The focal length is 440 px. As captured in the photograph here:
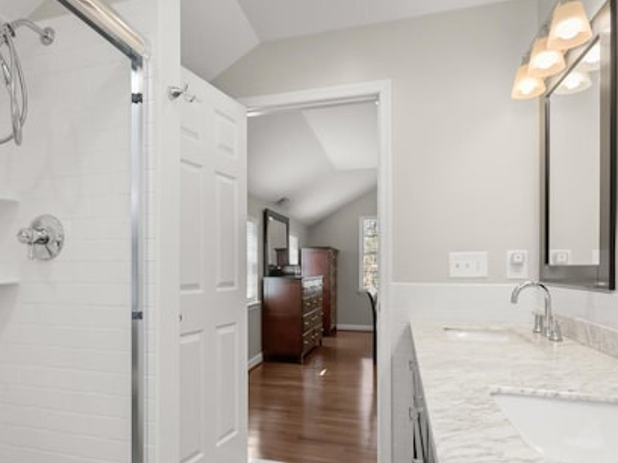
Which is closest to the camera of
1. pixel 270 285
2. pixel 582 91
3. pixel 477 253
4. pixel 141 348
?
pixel 141 348

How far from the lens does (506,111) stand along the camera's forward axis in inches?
93.3

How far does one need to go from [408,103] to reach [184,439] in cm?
202

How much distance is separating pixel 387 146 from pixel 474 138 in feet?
1.37

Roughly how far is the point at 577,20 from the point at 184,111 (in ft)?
4.93

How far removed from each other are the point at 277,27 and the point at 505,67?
1.18m

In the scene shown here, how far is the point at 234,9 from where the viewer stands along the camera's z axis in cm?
231

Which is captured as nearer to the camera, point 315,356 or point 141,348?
point 141,348

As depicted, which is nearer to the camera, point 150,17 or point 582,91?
point 150,17

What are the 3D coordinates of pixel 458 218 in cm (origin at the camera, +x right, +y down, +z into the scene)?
(73, -6, 236)

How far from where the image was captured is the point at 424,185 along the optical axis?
240 centimetres

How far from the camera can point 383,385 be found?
2344 mm

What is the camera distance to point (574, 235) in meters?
1.86

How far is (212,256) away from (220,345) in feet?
1.59

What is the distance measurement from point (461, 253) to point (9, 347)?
213 centimetres

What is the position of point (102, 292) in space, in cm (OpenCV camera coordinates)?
(-77, 23, 153)

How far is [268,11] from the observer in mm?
2368

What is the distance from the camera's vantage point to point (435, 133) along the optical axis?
2.41 metres

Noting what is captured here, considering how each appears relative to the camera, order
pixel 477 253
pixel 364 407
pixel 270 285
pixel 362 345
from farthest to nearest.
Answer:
pixel 362 345
pixel 270 285
pixel 364 407
pixel 477 253

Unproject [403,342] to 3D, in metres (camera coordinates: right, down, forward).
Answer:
(0.47, 0.58, 2.35)

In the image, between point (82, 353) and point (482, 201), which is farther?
point (482, 201)

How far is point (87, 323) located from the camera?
1532 millimetres

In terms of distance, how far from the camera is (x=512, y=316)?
7.49 ft
